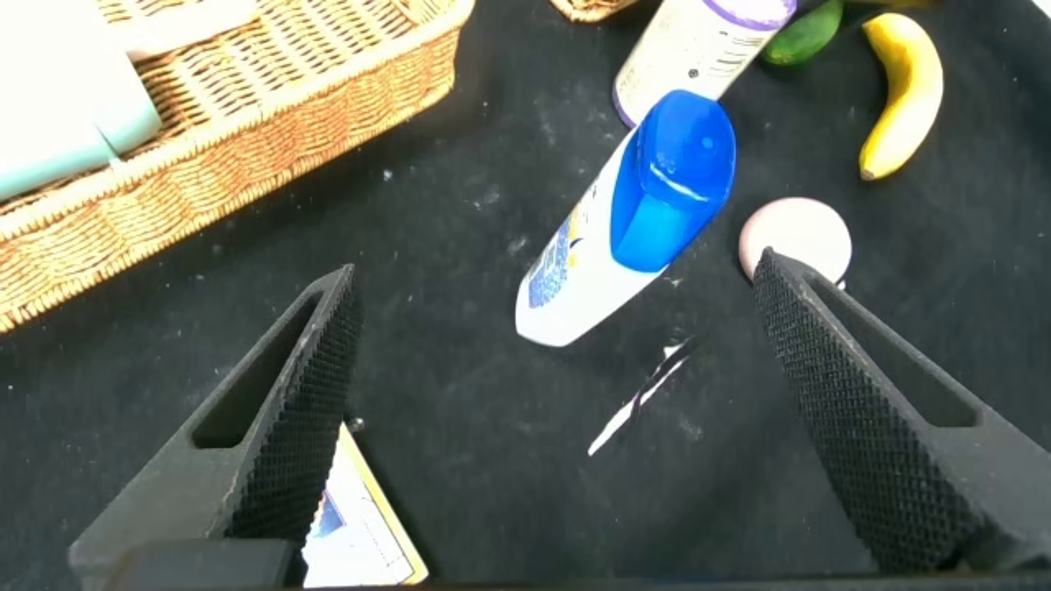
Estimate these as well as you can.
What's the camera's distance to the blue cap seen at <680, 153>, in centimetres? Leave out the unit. 16.6
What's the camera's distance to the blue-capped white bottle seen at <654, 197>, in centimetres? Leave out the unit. 16.7
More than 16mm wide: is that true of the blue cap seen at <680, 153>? Yep
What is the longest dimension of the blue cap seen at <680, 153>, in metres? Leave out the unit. 0.061
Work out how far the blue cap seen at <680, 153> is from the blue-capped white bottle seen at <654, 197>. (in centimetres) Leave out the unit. 1.6
